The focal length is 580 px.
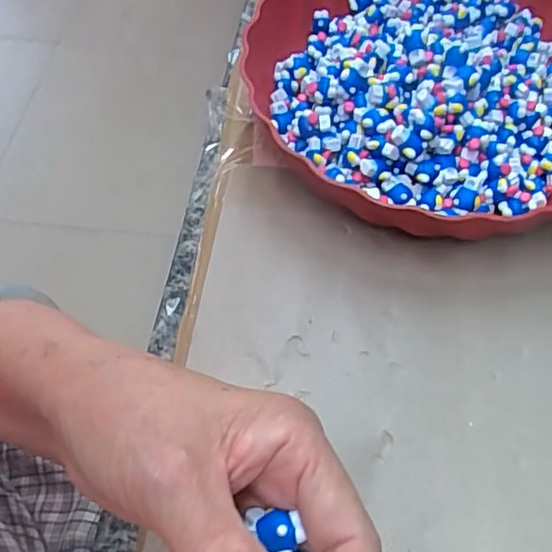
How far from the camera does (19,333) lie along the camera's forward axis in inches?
8.50

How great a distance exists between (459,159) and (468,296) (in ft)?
0.263

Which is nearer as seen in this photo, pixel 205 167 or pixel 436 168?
pixel 436 168

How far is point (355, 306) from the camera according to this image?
1.025 ft

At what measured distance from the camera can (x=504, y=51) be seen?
0.401 metres

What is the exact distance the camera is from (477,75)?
0.345m

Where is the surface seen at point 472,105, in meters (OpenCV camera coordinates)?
(0.114, -0.097, 0.345)

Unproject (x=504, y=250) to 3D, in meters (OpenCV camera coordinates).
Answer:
(0.132, -0.014, 0.333)

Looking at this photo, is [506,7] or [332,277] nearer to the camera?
[332,277]

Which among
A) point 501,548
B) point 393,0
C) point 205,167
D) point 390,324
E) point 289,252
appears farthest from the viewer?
point 393,0

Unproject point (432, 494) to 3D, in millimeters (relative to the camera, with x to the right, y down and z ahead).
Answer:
(71, 100, 252)

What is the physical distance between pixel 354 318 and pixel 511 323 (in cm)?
8.7

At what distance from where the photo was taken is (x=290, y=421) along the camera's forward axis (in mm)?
175

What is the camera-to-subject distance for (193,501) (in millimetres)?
153

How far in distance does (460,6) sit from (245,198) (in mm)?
213

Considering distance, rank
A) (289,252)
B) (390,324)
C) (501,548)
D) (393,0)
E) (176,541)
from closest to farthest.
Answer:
1. (176,541)
2. (501,548)
3. (390,324)
4. (289,252)
5. (393,0)

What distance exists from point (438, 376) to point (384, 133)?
0.137m

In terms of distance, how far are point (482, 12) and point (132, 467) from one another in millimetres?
395

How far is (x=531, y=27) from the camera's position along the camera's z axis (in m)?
0.416

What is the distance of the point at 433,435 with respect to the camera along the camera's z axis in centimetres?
26.7

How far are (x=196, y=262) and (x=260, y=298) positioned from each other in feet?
0.154

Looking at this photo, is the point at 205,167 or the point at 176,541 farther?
the point at 205,167

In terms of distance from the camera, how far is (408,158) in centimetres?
33.0
